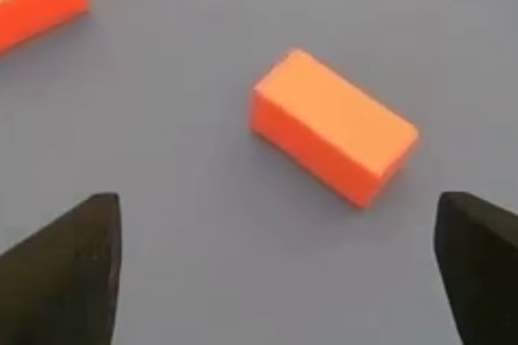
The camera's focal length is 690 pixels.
- If the camera turned toward the triangle and badly overshot, from which edge of the view would the triangle leave, right or left?
- right
- If a loop walks image rows from top to bottom, which of the triangle or the rectangle does it hit first?
- the triangle
- Would the triangle mostly fit inside a crop of the image's right half?
- no
